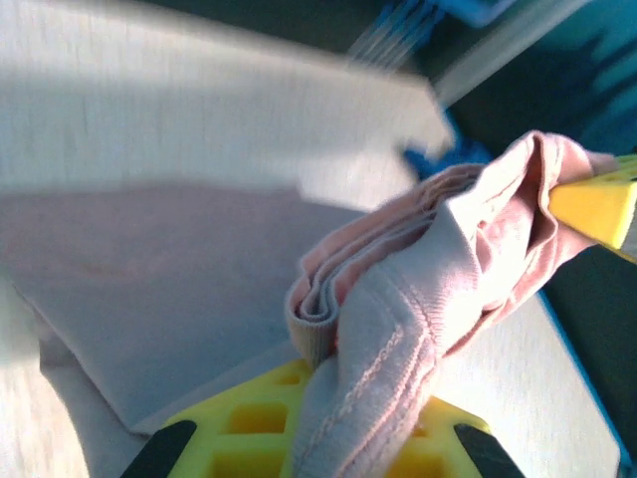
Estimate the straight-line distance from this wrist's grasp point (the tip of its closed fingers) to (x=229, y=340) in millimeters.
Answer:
199

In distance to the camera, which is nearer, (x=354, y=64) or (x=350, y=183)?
(x=350, y=183)

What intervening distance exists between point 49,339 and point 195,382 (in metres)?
0.09

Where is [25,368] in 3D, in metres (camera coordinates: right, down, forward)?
(-0.153, 0.068, 0.200)

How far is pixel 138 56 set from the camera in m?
0.33

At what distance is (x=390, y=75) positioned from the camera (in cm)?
64.5

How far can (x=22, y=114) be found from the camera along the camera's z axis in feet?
0.82

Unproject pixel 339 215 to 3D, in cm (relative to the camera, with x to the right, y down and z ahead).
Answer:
(2.3, -2.4, 41.1)

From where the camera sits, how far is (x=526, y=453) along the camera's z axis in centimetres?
44.4

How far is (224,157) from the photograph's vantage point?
0.34 m

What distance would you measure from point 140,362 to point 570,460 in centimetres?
55.3

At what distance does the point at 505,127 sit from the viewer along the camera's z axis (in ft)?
2.30

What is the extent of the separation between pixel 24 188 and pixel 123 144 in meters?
0.07

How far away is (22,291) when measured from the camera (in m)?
0.21

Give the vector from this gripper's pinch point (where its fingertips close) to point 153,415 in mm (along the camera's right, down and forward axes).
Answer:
(-99, 71, 135)

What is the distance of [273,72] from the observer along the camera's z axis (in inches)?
17.44

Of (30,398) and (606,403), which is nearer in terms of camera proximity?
(30,398)

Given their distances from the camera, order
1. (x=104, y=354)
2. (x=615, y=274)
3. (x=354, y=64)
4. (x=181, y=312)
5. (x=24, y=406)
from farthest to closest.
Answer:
1. (x=615, y=274)
2. (x=354, y=64)
3. (x=181, y=312)
4. (x=104, y=354)
5. (x=24, y=406)

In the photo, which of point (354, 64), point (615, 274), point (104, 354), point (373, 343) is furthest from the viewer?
point (615, 274)

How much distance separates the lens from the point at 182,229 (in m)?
0.29

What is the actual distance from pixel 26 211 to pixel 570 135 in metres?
0.73

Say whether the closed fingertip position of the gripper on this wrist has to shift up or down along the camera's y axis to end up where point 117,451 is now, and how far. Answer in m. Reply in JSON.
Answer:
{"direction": "down", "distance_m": 0.082}

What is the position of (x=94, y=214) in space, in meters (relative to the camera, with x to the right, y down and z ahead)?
(-0.148, -0.016, 0.254)

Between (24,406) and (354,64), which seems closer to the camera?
(24,406)

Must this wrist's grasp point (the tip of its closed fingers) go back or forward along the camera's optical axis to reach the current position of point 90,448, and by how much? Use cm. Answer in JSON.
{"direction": "forward", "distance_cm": 11.0}

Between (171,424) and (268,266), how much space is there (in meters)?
0.26

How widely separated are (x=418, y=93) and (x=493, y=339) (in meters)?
0.43
